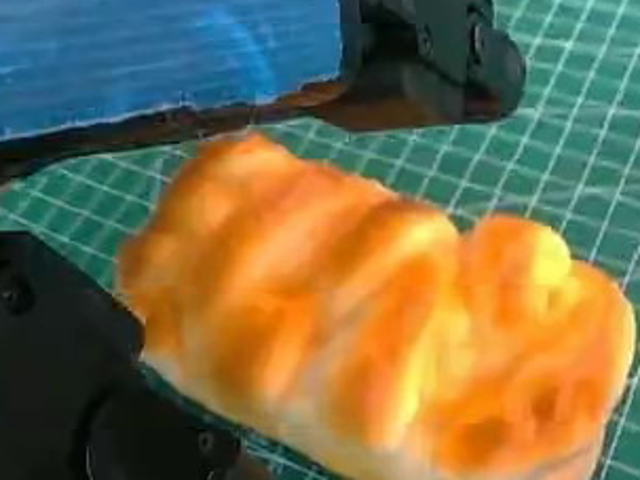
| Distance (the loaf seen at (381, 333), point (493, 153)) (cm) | 8.8 |
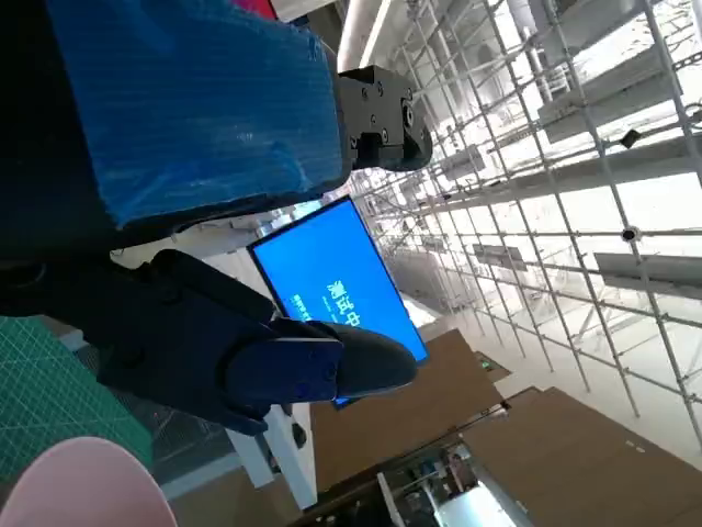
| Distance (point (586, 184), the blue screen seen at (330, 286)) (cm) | 241.7 |
